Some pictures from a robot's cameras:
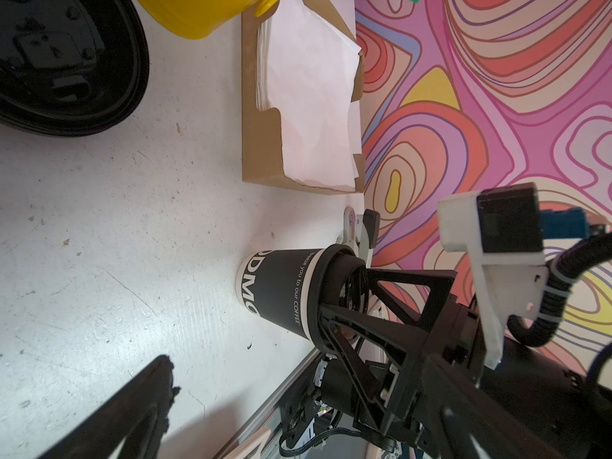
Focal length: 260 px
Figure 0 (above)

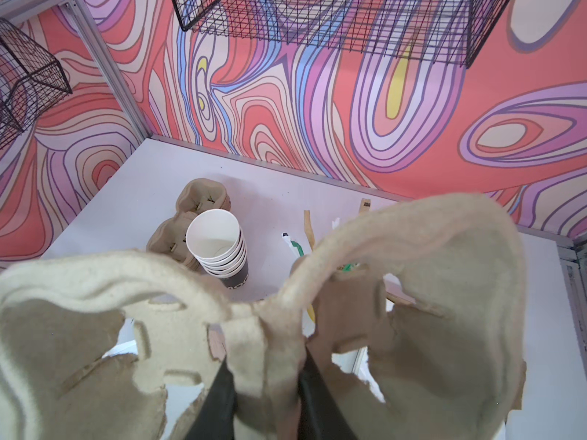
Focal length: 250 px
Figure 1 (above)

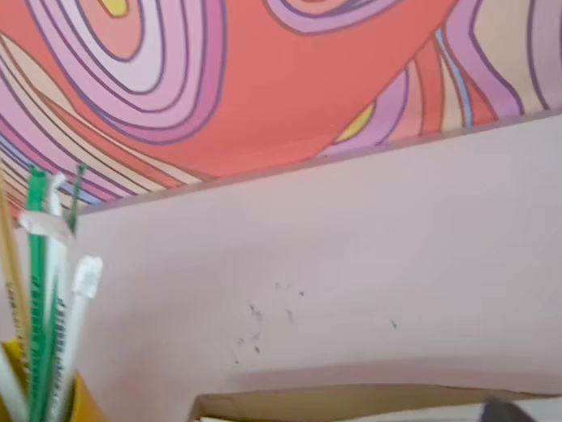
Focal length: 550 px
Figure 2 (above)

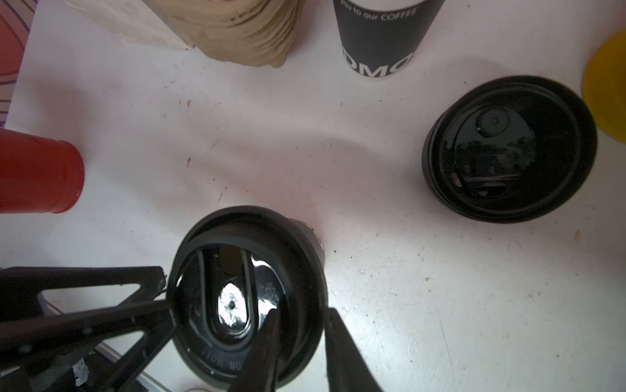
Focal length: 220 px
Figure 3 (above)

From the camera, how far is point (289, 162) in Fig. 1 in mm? 726 millimeters
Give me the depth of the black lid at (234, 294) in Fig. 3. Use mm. 107 millimeters
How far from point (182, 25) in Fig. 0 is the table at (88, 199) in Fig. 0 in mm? 146 millimeters
